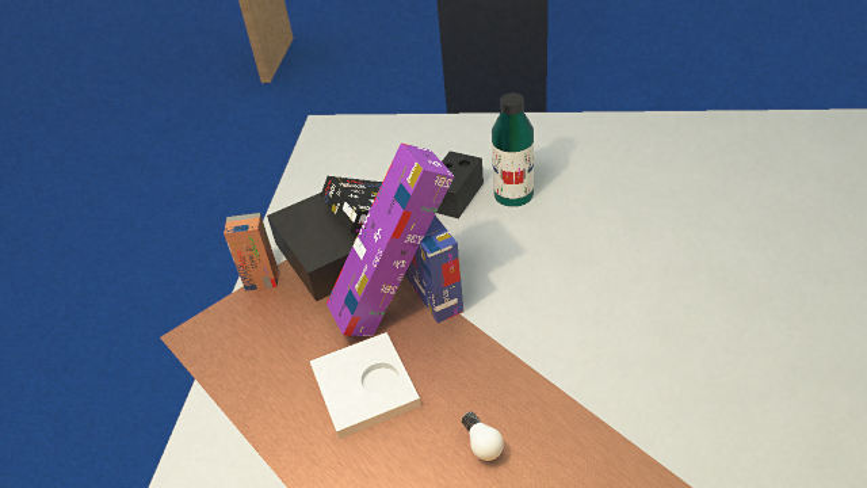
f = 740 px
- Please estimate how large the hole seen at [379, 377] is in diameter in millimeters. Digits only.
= 41
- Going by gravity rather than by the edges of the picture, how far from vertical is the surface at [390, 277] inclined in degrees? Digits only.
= 0
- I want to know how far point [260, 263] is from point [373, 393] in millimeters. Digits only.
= 236
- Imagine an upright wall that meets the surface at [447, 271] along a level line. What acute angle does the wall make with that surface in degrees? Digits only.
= 0
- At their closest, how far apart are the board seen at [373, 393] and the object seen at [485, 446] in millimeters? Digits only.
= 53
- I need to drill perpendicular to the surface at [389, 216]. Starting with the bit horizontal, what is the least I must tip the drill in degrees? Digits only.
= 33
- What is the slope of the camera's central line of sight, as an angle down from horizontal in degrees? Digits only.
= 42
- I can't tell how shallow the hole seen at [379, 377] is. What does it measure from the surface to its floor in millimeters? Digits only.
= 10
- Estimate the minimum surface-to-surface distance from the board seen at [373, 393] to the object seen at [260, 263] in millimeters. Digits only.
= 148
